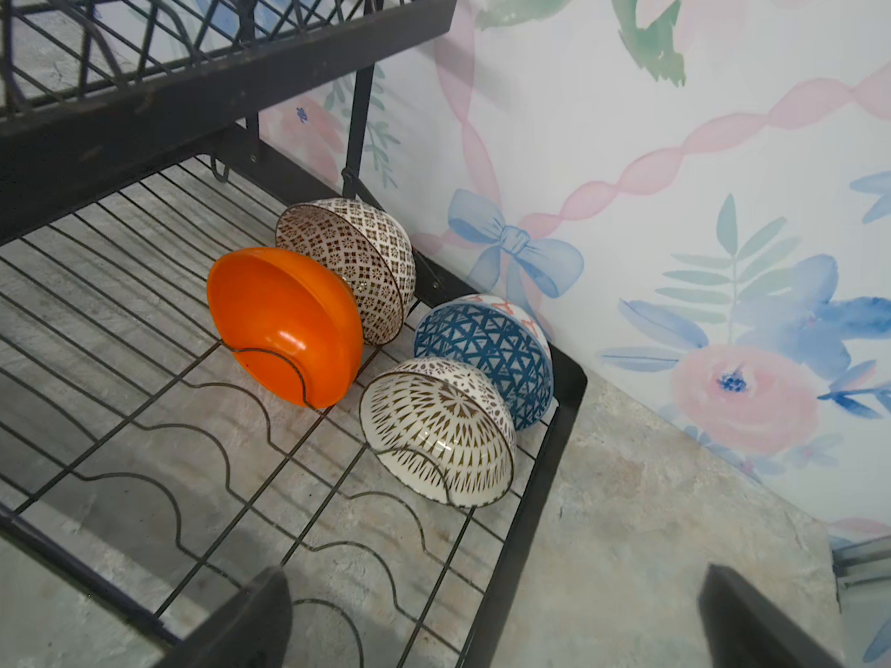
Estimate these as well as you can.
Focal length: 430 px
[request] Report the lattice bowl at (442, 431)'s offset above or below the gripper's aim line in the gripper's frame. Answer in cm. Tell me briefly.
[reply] Shift 12.2 cm down.
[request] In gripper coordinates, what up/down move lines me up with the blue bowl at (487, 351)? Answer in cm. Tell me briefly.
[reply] You'd move 5.3 cm down.
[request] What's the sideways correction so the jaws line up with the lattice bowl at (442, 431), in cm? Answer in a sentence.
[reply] Seen from the wrist camera, the lattice bowl at (442, 431) is offset from the fingertips by 4.0 cm to the left.
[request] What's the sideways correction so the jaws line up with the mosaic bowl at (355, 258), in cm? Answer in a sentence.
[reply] Seen from the wrist camera, the mosaic bowl at (355, 258) is offset from the fingertips by 9.5 cm to the left.
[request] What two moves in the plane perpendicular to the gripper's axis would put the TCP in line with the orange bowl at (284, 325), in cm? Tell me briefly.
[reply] Go 15.1 cm to the left and 4.3 cm down.
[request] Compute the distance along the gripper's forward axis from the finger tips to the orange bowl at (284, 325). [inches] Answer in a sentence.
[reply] The along-axis distance from the fingertips to the orange bowl at (284, 325) works out to 8.9 in.
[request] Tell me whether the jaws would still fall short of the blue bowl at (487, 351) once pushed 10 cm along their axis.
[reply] Yes.
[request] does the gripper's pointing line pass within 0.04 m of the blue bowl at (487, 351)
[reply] No.
